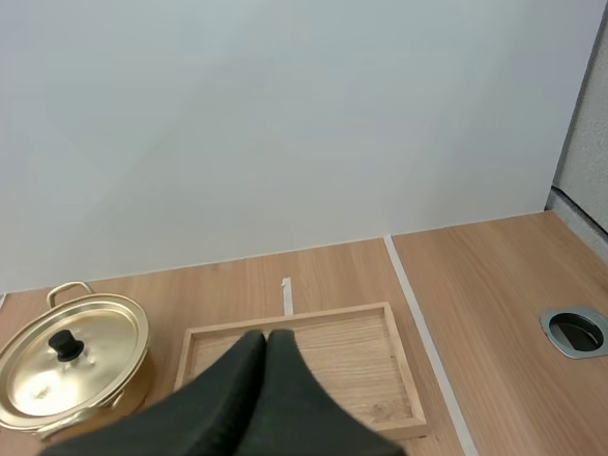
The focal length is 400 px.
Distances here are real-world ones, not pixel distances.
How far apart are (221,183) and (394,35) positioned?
0.941ft

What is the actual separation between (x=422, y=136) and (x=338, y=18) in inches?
7.39

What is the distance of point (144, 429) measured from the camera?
5.8cm

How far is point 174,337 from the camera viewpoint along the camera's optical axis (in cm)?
53.5

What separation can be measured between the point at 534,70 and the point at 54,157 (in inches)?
24.16

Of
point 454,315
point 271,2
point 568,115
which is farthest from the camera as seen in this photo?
point 568,115

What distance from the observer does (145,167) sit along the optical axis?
1.759 ft

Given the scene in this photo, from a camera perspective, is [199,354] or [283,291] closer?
[199,354]

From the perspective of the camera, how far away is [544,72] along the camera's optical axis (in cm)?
49.7

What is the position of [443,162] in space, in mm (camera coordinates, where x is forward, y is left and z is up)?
(565, -197, 93)

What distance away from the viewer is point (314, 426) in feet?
0.204

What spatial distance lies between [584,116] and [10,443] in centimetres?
80.7

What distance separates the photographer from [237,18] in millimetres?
433

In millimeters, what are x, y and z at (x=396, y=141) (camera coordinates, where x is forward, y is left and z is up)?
(540, -124, 116)

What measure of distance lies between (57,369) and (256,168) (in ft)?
1.072

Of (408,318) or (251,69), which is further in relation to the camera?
(408,318)

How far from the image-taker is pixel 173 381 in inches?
18.92

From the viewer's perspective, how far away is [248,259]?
0.638 meters

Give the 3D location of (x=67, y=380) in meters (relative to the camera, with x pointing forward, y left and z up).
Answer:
(0.414, 0.243, -0.158)

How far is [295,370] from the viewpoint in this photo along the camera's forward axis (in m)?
0.089

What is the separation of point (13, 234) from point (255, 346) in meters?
0.632

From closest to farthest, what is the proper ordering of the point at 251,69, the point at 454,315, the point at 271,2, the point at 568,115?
the point at 271,2 → the point at 251,69 → the point at 454,315 → the point at 568,115

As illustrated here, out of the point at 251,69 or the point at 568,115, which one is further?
the point at 568,115
